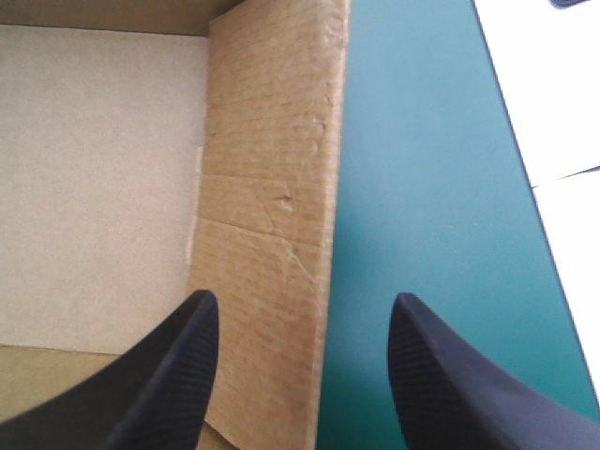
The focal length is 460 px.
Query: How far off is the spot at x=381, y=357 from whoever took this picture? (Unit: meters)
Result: Close to 0.264 m.
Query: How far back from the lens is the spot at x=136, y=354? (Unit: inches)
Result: Looks like 3.4 in.
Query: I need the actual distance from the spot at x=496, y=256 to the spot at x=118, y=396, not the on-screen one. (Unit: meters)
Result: Approximately 0.233 m.
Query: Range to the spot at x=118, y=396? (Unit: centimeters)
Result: Somewhere near 7.2 cm.
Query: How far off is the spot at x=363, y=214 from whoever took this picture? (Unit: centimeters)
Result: Close to 26.3 cm.
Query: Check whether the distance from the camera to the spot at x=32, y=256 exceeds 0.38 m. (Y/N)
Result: N
